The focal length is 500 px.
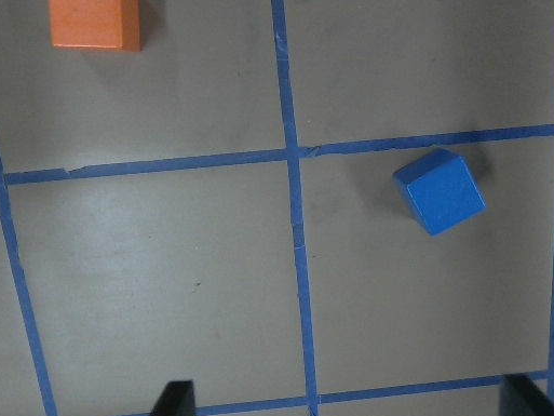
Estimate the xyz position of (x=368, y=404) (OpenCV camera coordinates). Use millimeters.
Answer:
(89, 191, 483)

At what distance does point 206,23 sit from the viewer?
15.77 inches

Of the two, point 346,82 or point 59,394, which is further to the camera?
point 59,394

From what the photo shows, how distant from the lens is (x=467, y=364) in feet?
1.552

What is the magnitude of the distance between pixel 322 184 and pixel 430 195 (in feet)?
0.308

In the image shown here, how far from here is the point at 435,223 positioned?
0.386m

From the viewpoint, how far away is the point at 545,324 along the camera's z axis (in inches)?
18.24

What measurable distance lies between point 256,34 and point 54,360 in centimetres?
34.1

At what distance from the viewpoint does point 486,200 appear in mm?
434

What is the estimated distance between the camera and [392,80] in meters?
0.410

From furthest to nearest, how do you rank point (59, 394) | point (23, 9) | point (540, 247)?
point (59, 394) > point (540, 247) > point (23, 9)

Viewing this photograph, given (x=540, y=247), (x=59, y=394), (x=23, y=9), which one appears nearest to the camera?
(x=23, y=9)

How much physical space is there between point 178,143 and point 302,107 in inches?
4.22

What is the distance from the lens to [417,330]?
18.27 inches

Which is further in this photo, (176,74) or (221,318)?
(221,318)

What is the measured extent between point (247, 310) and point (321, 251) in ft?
0.284

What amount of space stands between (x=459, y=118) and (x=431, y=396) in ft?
0.875

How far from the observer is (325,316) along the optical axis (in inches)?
18.13

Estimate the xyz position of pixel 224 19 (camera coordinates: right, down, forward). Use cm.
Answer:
(-4.2, -14.8, 40.0)

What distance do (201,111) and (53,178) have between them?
13.6 cm

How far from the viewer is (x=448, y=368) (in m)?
0.474

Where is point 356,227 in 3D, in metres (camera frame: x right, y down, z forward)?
(0.071, 0.017, 0.440)

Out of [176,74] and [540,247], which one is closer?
[176,74]
